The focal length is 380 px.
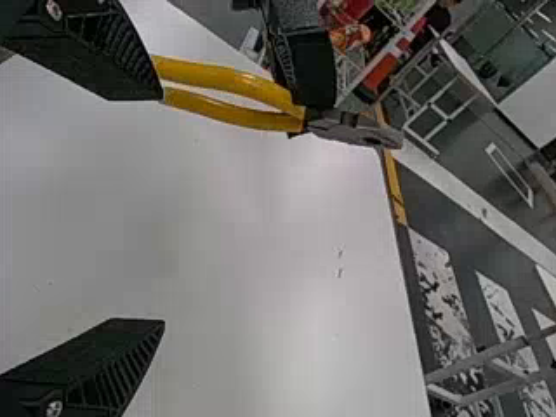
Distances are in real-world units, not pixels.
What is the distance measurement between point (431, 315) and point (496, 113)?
6.532 meters

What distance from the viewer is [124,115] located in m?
0.466

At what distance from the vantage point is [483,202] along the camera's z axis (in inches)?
150.51

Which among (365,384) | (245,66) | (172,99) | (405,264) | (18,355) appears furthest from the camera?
(405,264)

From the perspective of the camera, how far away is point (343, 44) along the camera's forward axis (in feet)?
4.879

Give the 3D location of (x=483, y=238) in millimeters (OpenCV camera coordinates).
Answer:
(1793, 265, 3166)

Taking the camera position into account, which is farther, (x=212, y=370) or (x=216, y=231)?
(x=216, y=231)

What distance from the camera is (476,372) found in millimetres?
1937

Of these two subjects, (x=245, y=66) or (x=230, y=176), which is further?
(x=245, y=66)

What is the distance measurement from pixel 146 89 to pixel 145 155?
0.921 ft

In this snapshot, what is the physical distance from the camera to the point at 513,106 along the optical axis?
22.567 ft

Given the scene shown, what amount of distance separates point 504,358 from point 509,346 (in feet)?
3.762

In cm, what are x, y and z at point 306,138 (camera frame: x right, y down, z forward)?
(5.5, -13.2, 70.7)

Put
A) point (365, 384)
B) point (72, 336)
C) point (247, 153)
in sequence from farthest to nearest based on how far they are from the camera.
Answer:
point (247, 153), point (365, 384), point (72, 336)

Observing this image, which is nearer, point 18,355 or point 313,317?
point 18,355

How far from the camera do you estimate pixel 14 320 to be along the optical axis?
280 mm

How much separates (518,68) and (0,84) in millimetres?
8022

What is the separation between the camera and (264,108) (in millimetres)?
676

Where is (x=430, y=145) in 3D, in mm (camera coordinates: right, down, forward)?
(1579, -660, 3814)

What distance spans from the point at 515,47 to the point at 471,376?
6561 mm

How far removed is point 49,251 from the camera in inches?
12.67

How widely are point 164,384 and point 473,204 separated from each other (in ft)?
12.564

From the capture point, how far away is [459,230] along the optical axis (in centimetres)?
294.6
